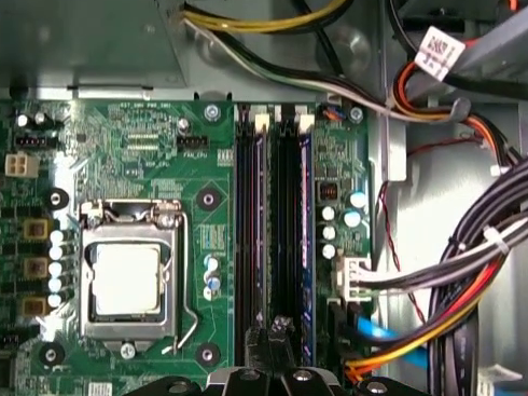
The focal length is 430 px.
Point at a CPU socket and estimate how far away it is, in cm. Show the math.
Location: (130, 235)
Edge pixels: (133, 200), (133, 341)
Apparent size = 341 - 200 = 141 px
Actual size: about 6.7 cm
Distance = focal length * actual size / apparent size = 430 * 6.7 / 141 = 20.4 cm
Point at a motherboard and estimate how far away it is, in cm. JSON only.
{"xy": [97, 248], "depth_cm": 20.4}
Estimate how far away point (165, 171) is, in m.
0.213
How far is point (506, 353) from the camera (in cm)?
22.9
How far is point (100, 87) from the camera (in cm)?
21.9
